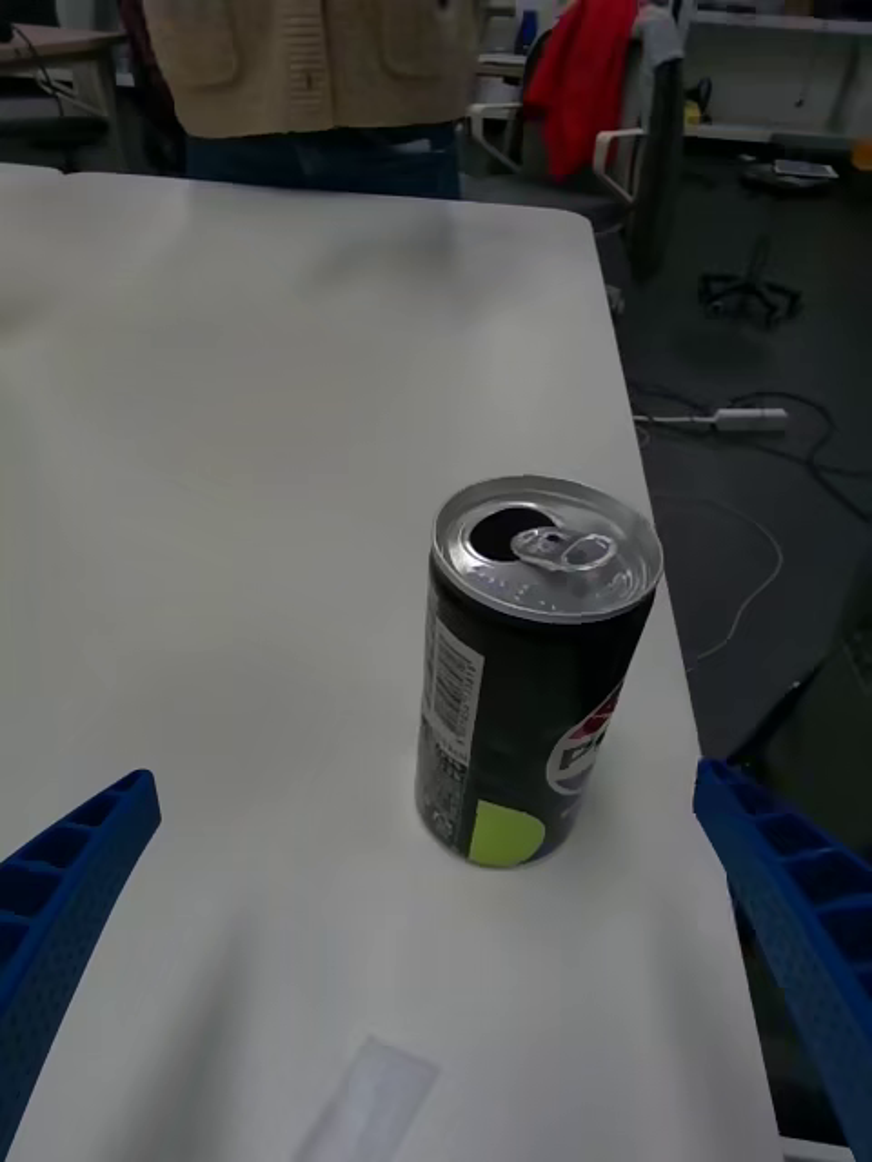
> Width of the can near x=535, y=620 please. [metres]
0.05 m, roughly.
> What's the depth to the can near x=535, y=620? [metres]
It's roughly 0.15 m from the lens.
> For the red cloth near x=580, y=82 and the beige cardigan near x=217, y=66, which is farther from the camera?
The red cloth is further.
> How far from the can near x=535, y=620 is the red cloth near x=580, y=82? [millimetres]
The distance is about 2532 mm.
